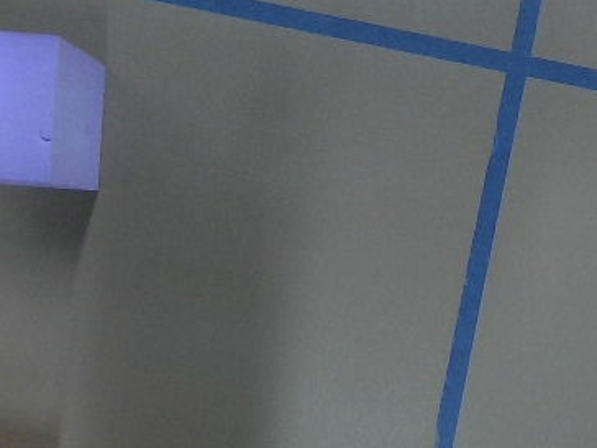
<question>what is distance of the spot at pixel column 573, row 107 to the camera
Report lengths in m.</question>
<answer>Approx. 0.361 metres.</answer>
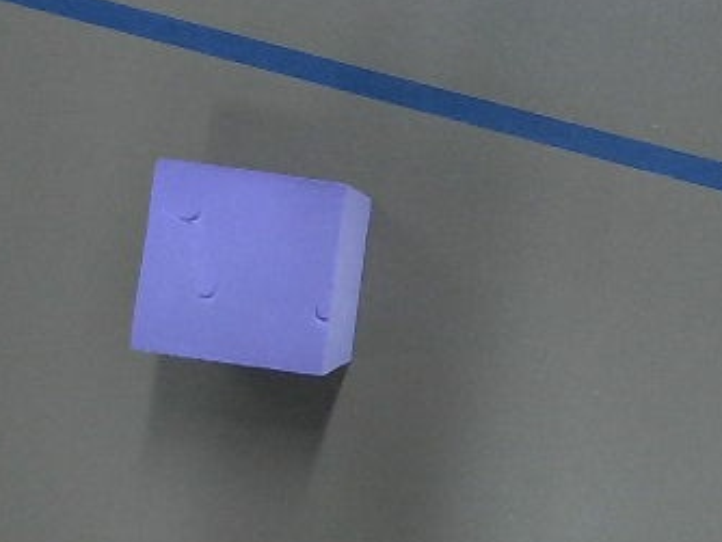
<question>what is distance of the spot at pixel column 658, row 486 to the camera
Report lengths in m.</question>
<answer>Approx. 0.356 metres.</answer>
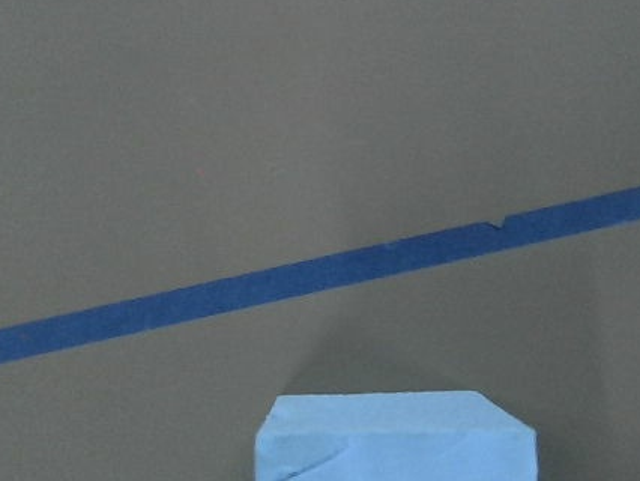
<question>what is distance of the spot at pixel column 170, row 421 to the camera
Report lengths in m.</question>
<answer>Approx. 0.205 metres.</answer>
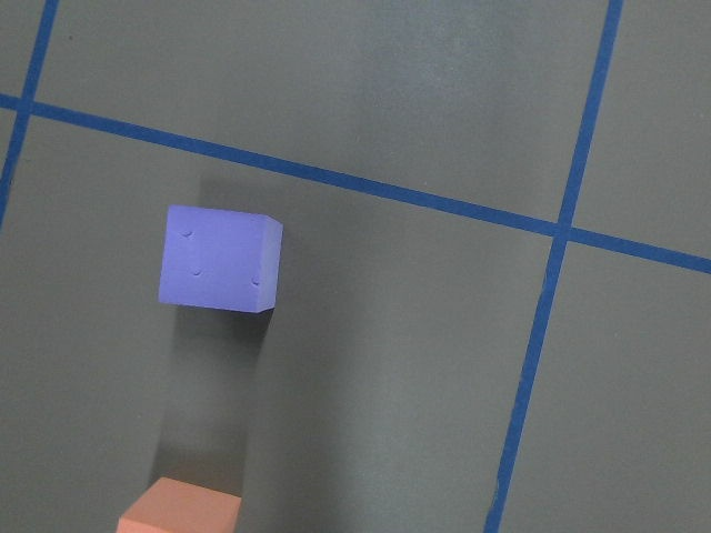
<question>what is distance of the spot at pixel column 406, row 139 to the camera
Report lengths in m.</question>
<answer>Approx. 0.371 metres.</answer>
